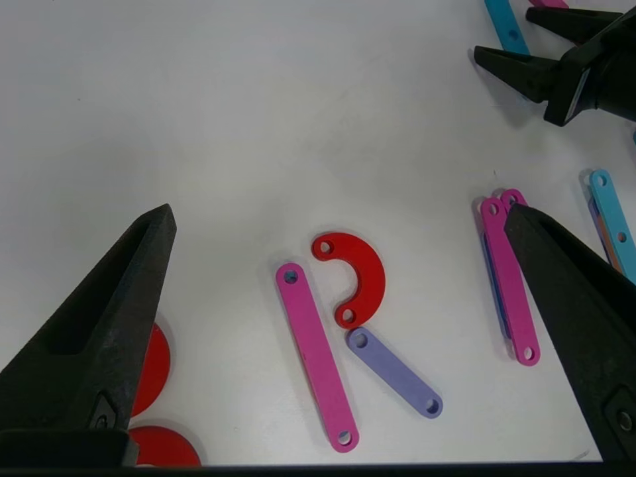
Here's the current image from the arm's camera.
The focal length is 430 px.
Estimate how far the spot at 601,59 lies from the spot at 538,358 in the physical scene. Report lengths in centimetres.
22.0
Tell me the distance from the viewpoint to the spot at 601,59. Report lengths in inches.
11.9
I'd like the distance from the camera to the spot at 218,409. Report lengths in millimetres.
277
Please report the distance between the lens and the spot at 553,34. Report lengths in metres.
0.387
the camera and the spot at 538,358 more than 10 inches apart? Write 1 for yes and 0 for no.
1
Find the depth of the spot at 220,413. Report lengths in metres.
0.277
